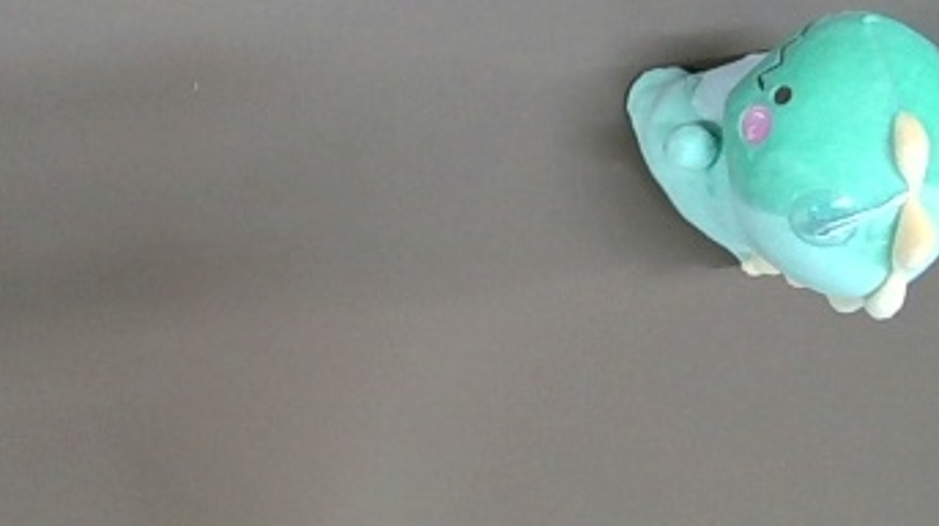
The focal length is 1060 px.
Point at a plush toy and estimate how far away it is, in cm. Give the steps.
Pixel: (825, 154)
Edge pixels: (781, 45), (862, 307)
Apparent span = sqrt((862 - 781)^2 + (307 - 45)^2) = 274 px
True span: about 11.9 cm
Depth = focal length * true span / apparent span = 1060 * 11.9 / 274 = 46.0 cm
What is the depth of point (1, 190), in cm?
60.3
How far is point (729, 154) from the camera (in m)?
0.481
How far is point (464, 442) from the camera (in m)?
0.658
